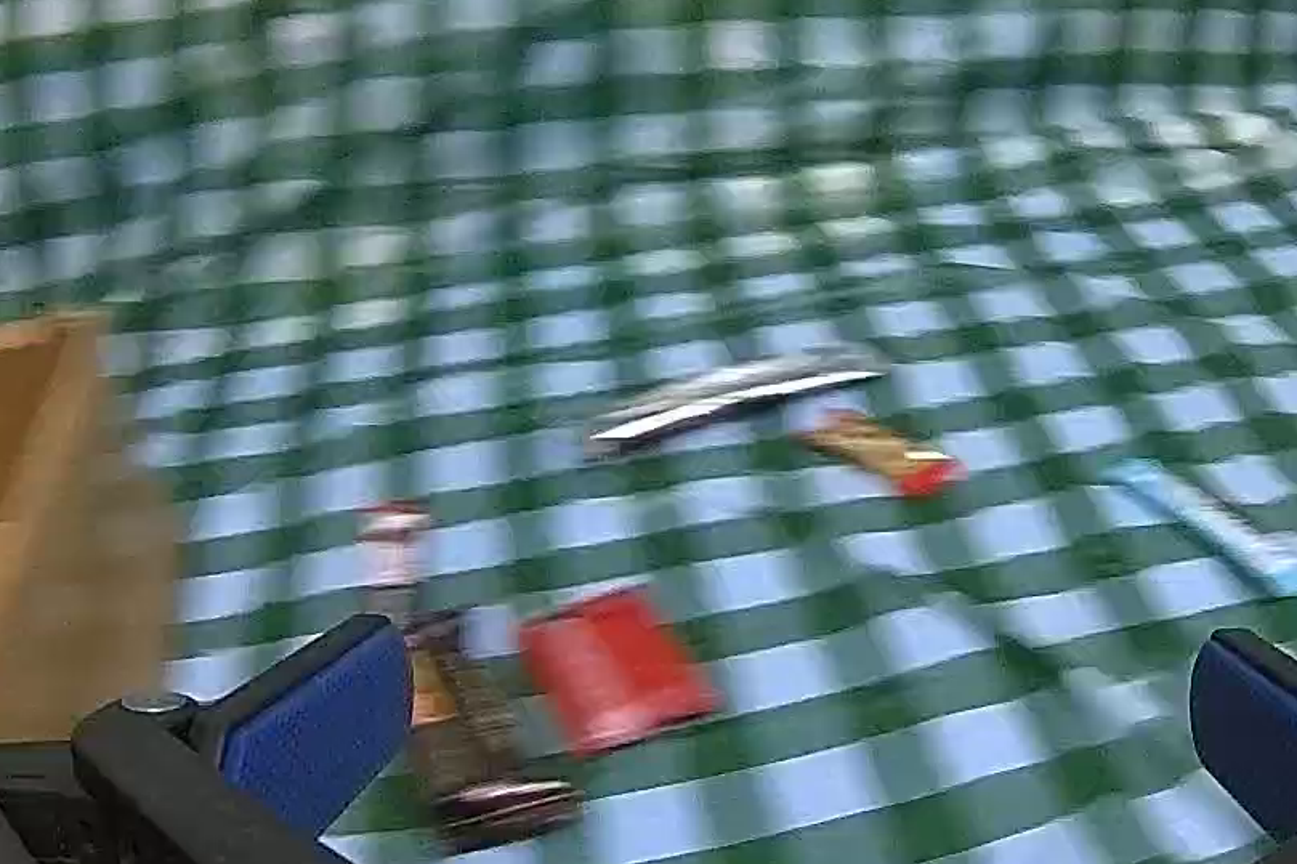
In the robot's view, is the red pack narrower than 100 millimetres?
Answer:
Yes
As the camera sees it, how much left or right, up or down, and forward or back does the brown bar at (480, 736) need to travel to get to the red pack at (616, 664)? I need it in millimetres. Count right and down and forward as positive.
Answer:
(+45, -18, +43)
